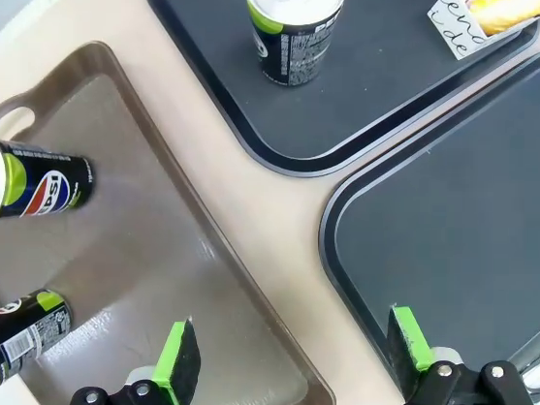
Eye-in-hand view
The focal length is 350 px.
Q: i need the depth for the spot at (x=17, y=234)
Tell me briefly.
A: Close to 285 mm.
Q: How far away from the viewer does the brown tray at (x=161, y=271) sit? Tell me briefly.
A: Maybe 280 mm.
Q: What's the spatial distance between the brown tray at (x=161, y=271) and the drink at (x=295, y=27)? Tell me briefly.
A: Roughly 215 mm.
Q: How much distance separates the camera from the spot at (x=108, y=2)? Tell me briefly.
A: 272 mm.
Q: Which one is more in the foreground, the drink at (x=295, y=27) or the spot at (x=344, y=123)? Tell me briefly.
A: The drink at (x=295, y=27), it seems.
